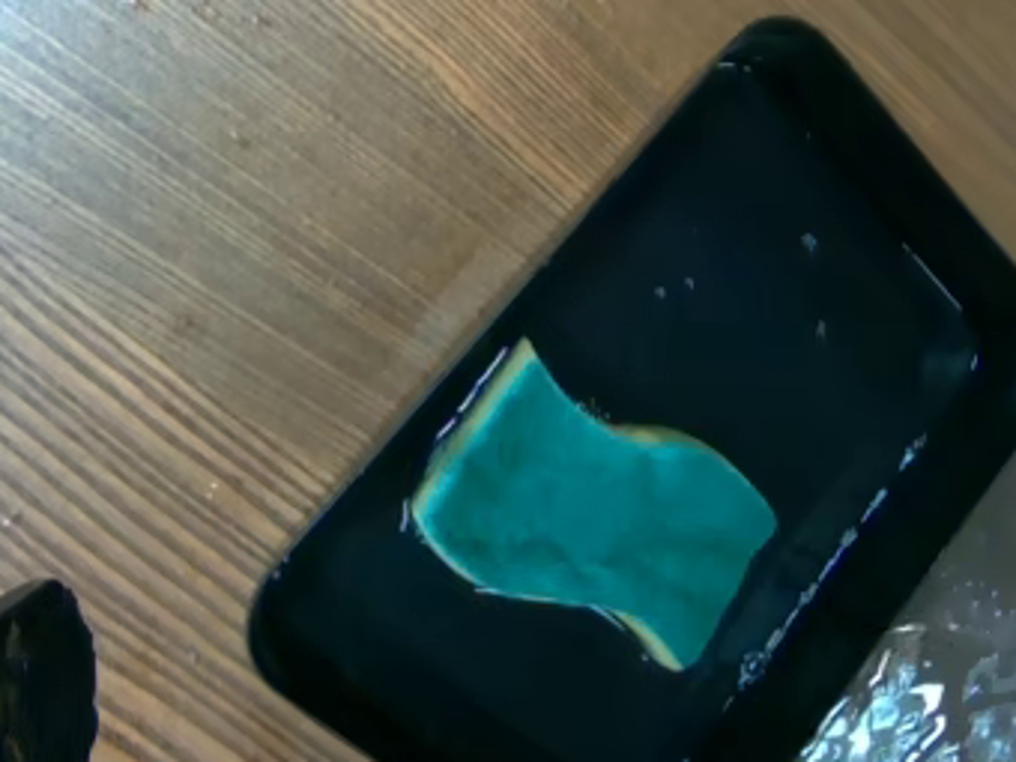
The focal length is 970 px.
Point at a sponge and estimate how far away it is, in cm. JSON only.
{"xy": [590, 533], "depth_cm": 34.4}
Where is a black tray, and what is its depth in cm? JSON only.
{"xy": [796, 240], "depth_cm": 37.3}
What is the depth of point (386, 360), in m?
0.32
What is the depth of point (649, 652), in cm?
35.6
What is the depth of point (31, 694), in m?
0.09
